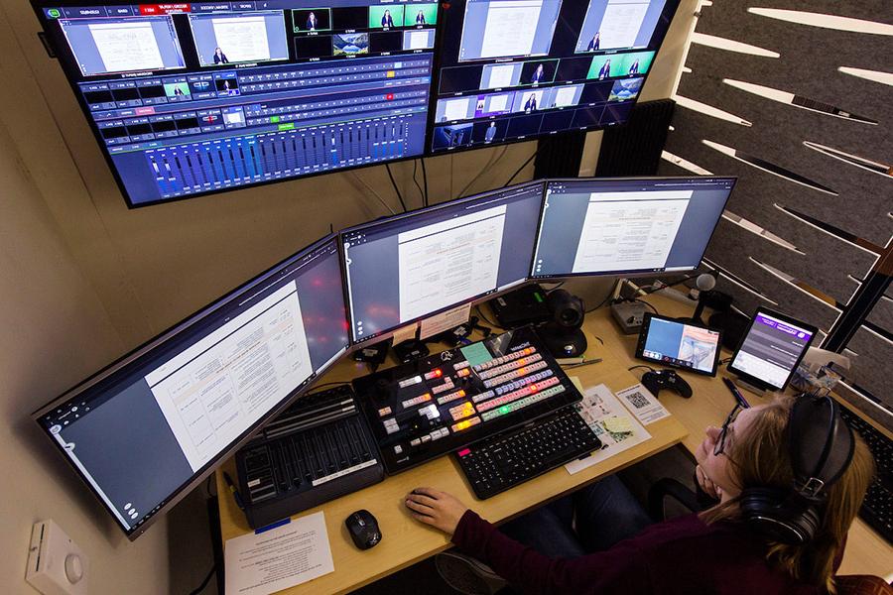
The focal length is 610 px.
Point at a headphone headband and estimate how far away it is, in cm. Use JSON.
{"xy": [810, 472], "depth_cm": 77.8}
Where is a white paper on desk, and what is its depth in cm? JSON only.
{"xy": [601, 423], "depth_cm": 121.5}
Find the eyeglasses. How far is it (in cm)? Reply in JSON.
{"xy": [725, 430], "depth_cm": 95.5}
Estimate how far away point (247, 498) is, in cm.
99.1
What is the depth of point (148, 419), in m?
0.824
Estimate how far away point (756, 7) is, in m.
1.341
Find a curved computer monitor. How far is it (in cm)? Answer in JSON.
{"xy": [200, 388], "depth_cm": 88.2}
